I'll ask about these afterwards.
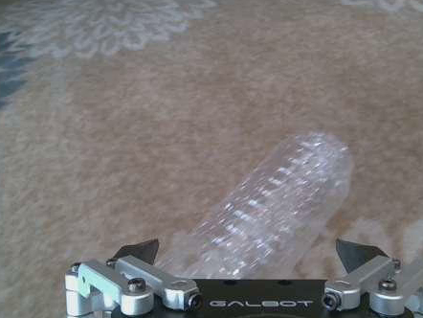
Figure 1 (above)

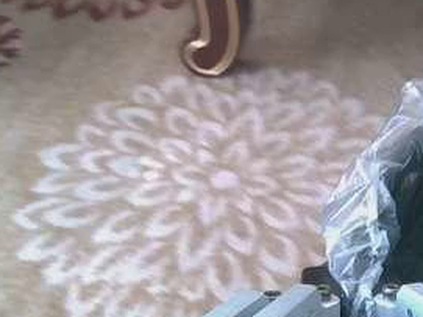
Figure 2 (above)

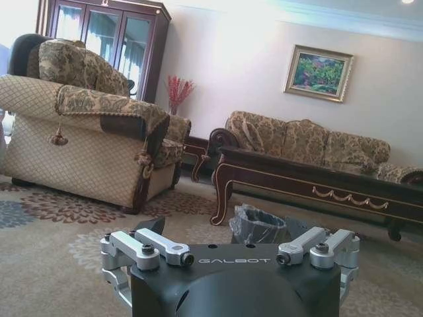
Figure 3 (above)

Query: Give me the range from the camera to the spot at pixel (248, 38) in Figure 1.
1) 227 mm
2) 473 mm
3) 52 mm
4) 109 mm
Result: 2
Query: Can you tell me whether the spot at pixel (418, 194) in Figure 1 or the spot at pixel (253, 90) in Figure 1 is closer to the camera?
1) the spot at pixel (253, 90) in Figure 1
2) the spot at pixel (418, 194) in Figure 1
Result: 2
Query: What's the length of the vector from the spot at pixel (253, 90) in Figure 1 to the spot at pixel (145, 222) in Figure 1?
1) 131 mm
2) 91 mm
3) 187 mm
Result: 3
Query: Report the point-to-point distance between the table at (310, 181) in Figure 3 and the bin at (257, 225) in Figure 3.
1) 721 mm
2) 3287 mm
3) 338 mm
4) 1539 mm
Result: 1
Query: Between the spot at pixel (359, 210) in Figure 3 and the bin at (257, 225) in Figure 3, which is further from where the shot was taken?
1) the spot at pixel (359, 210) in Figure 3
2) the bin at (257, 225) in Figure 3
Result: 1
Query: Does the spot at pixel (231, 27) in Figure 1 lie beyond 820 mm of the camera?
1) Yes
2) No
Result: 2
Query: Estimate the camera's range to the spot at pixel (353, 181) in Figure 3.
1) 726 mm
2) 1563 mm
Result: 2
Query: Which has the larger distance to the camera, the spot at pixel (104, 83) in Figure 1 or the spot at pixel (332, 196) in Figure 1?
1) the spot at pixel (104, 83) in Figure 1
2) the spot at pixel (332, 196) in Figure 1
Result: 1
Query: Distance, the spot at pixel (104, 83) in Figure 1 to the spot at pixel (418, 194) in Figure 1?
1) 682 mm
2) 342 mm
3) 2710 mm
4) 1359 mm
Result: 2
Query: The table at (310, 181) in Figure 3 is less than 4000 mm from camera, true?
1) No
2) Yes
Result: 2
